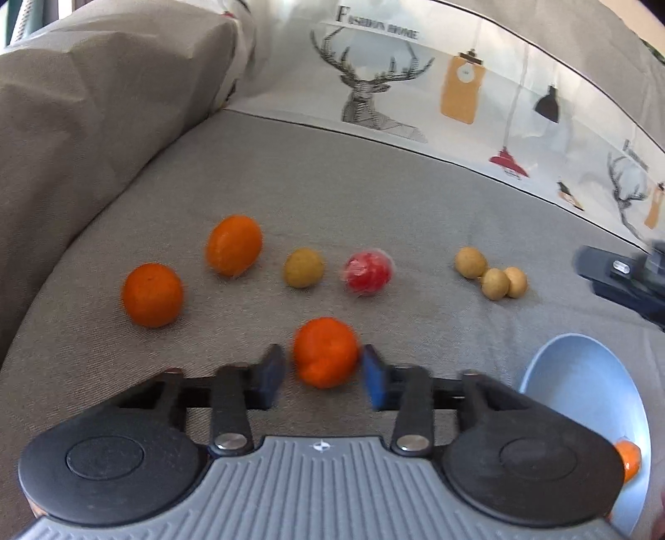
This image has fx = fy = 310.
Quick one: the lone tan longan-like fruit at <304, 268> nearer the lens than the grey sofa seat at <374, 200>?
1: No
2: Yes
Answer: 2
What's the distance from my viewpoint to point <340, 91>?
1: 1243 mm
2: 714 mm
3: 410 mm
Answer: 3
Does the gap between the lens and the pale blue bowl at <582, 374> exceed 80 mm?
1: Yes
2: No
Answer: 1
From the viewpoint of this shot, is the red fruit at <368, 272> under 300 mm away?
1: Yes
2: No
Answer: 1
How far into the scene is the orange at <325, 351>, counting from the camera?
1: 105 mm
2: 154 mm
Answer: 2
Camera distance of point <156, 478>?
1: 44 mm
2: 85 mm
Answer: 1
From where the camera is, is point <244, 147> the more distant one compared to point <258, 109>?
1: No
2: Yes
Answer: 1
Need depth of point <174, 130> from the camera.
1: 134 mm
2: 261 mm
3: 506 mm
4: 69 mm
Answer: 2
